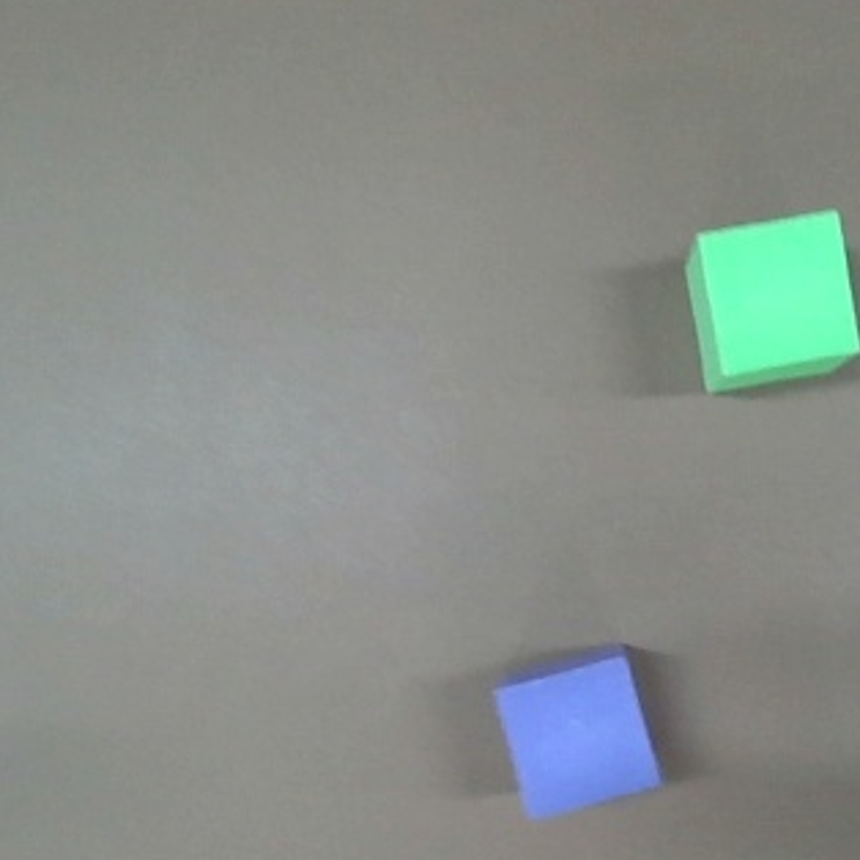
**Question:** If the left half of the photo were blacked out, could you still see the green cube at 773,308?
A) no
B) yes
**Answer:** B

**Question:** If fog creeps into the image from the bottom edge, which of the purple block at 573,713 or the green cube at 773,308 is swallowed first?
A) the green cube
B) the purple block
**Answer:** B

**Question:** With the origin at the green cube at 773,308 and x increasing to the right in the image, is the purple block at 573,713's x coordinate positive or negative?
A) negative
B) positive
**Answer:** A

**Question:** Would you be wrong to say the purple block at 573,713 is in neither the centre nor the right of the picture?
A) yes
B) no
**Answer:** A

